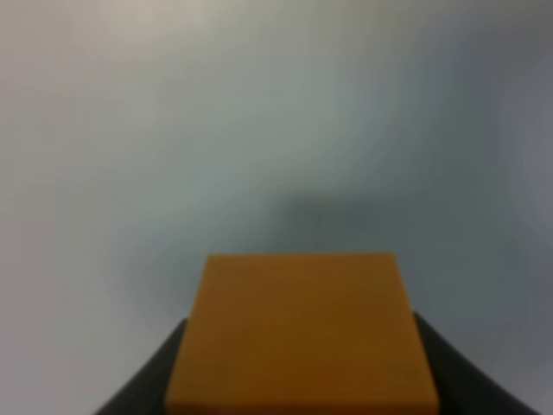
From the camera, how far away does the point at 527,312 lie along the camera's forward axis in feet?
0.58

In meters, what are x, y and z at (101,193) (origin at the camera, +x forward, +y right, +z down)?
(0.161, -0.053, -0.005)

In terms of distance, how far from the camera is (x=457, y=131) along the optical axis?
0.508 ft

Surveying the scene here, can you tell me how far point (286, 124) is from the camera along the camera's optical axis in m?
0.15

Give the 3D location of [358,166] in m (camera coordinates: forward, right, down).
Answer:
(0.158, 0.025, -0.014)

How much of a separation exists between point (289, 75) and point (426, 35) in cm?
3.9

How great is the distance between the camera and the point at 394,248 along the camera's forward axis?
169 mm

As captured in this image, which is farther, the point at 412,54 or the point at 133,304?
the point at 133,304

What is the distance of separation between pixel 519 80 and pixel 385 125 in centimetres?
3.9

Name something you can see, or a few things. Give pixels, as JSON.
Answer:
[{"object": "orange block", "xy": [302, 333]}]

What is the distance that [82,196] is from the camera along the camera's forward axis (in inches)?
6.37

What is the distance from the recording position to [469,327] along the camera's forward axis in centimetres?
18.1

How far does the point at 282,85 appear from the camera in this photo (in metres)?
0.15

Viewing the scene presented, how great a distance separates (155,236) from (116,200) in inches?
0.66

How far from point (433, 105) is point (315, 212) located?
4.7 cm

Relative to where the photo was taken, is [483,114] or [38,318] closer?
[483,114]

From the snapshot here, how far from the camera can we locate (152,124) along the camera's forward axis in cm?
15.3
